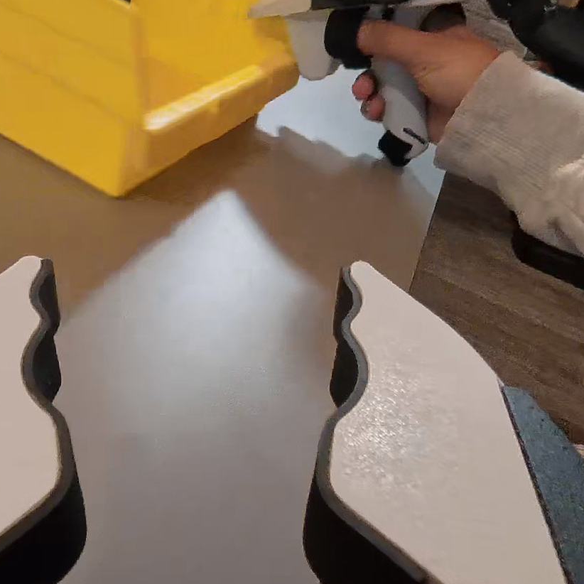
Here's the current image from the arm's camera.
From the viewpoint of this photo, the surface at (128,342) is 236 millimetres away.
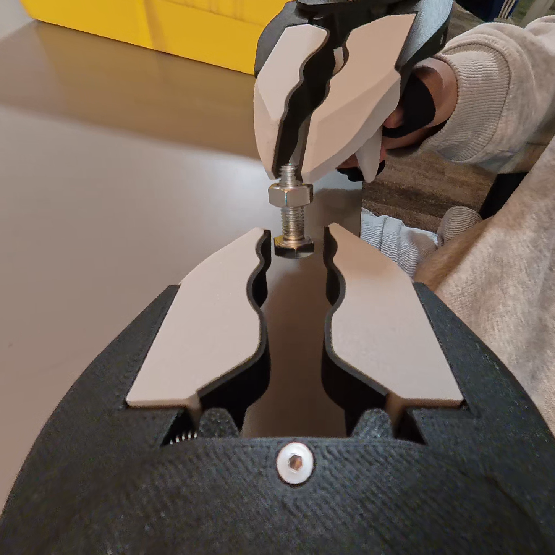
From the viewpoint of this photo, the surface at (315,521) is 47 millimetres away.
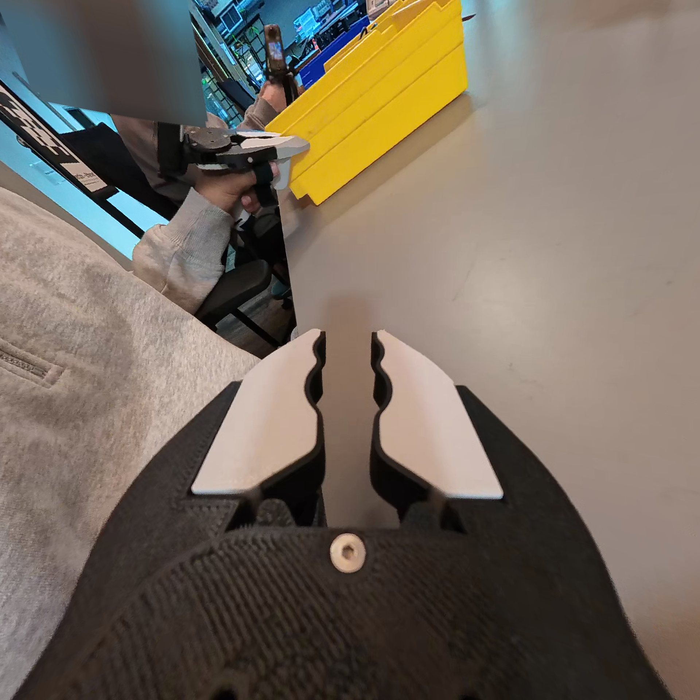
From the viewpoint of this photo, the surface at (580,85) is 282 millimetres away.
